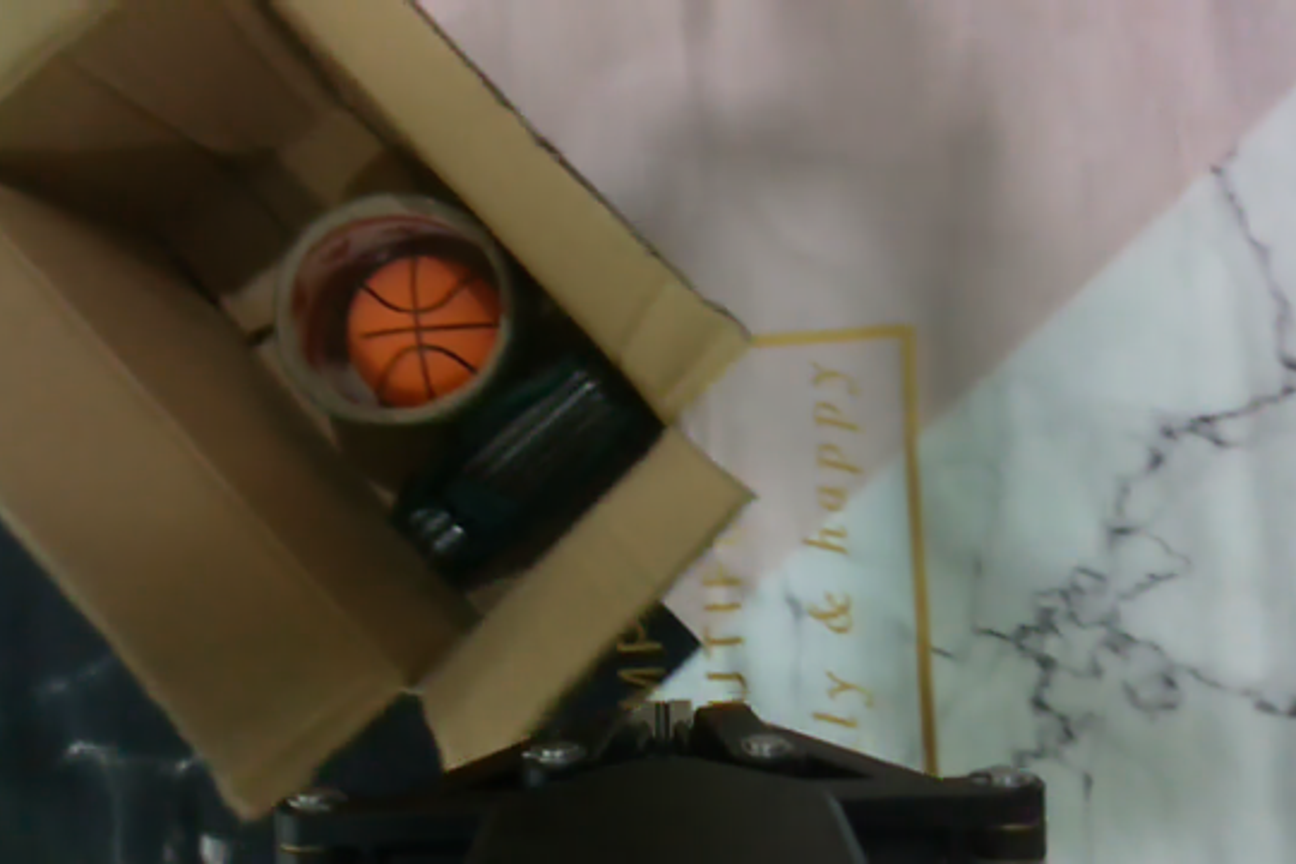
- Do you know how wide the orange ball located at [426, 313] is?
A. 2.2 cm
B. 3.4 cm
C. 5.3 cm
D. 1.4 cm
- C.
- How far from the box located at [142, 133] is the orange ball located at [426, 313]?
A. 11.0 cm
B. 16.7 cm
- A.
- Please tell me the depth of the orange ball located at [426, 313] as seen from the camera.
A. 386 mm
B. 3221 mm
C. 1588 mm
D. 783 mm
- A.
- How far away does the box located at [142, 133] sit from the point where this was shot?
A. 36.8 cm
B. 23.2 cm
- A.
